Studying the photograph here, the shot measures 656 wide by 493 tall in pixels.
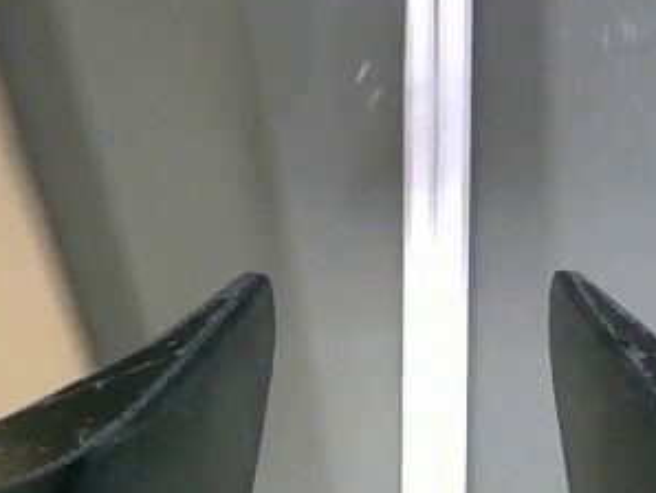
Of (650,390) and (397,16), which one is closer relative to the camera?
(650,390)

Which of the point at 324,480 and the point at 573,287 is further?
the point at 324,480

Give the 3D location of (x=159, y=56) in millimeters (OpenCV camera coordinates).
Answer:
(-30, -34, 158)

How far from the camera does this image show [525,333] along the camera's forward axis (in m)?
0.182

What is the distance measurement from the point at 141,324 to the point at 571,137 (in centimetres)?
9.8

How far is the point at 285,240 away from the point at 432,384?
46mm

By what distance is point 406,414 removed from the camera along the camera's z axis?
0.195 m

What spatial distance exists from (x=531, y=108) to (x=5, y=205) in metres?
0.097

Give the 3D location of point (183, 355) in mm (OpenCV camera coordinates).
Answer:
(-17, 13, 107)

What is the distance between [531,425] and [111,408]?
0.412ft

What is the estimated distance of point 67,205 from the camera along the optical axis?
177 mm

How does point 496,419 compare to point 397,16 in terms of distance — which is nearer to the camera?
point 397,16

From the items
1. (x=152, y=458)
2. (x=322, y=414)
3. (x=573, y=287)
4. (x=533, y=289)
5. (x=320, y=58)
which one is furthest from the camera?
(x=322, y=414)

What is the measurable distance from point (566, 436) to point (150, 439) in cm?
7.0

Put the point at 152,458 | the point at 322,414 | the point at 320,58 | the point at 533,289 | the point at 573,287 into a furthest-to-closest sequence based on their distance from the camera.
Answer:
the point at 322,414 → the point at 533,289 → the point at 320,58 → the point at 573,287 → the point at 152,458

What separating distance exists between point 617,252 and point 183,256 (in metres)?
0.088

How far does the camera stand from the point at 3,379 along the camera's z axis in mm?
159

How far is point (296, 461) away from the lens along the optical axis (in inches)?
8.17

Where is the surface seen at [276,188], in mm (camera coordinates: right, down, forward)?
(-10, -11, 170)

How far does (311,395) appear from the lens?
0.644 ft

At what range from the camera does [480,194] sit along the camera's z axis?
165 mm

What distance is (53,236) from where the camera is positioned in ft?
0.593

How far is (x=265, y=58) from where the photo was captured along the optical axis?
0.155 metres
